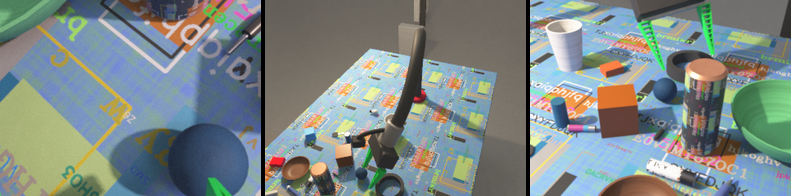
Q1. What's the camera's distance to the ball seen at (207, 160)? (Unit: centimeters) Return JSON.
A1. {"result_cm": 14.2}

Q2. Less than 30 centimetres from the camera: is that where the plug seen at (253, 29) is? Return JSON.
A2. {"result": true}

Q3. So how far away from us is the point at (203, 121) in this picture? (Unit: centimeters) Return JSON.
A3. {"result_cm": 19.0}

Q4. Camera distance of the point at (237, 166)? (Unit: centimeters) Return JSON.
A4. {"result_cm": 14.4}

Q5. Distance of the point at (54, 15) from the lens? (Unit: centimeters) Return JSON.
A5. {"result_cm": 22.9}

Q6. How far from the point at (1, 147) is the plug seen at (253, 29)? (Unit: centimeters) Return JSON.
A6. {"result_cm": 18.6}

